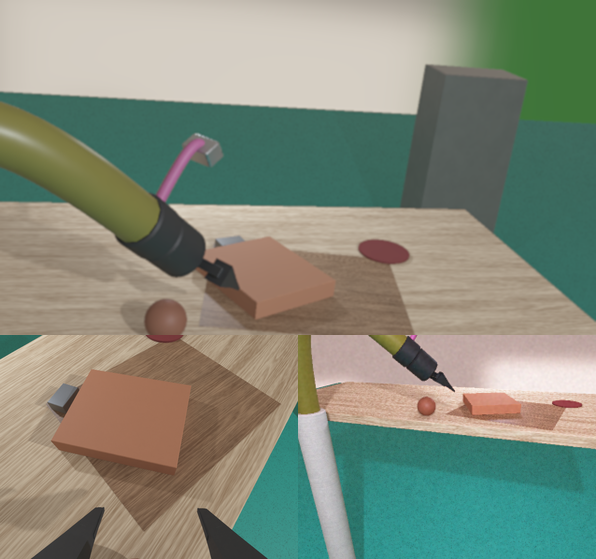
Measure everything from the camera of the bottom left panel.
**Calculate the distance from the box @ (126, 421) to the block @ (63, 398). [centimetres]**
Close to 12 cm.

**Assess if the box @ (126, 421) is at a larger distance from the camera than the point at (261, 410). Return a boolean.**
False

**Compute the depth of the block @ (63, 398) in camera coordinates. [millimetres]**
The block @ (63, 398) sits about 312 mm away.

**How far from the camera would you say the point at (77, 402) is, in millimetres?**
Maybe 294 mm.

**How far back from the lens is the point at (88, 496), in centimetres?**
Its depth is about 25 cm.

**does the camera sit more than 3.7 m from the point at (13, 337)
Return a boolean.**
False

